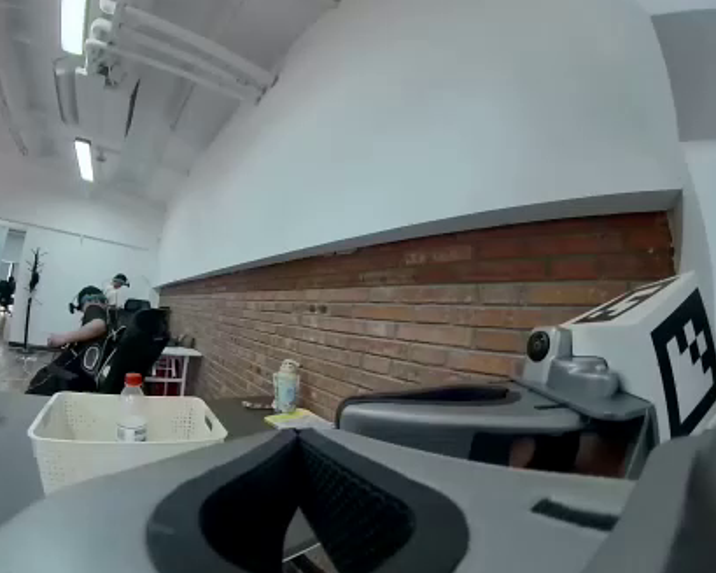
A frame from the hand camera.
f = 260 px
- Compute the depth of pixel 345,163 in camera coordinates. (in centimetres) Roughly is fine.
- 97 centimetres.
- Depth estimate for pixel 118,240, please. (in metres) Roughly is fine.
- 3.48 metres.
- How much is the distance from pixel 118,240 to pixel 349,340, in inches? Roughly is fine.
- 197 inches.
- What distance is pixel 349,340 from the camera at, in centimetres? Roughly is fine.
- 98 centimetres.
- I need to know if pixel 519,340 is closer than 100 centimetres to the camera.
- Yes.
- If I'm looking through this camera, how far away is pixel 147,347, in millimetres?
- 1231 millimetres.
